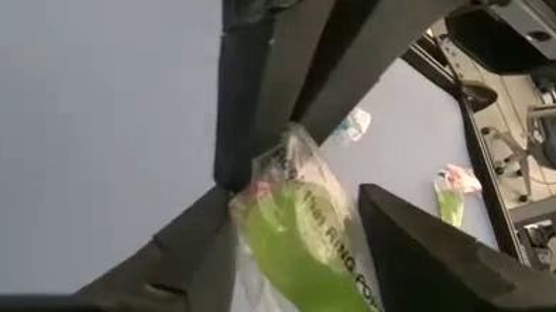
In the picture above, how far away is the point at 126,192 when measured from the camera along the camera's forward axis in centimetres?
21.8

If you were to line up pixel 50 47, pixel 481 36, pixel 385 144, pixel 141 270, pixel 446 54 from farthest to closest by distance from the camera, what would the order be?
pixel 446 54, pixel 385 144, pixel 50 47, pixel 481 36, pixel 141 270

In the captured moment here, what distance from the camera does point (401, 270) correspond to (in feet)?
0.262

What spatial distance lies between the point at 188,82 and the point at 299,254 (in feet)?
0.697

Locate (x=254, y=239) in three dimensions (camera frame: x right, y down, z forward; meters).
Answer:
(-0.004, 0.015, 0.084)

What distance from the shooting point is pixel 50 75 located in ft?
0.683

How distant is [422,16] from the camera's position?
9.7 centimetres

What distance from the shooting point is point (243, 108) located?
0.299ft

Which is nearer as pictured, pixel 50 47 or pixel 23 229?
pixel 23 229

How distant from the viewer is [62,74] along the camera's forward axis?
214 millimetres

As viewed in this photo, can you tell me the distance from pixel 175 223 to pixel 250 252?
0.014m

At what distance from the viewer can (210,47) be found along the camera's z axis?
0.305 meters

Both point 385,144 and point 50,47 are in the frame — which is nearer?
point 50,47

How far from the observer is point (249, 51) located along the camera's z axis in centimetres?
9.1

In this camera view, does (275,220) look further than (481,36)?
No

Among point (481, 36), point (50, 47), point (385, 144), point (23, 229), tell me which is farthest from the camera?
point (385, 144)

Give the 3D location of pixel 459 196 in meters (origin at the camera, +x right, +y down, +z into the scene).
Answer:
(0.188, 0.041, 0.491)

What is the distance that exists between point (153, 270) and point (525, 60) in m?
0.142

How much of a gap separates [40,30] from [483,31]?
0.194 metres

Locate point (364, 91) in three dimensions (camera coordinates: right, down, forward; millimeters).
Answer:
(18, -14, 98)

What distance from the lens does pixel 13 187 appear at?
180 millimetres

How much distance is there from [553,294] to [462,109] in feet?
2.128

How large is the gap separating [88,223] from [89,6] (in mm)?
120
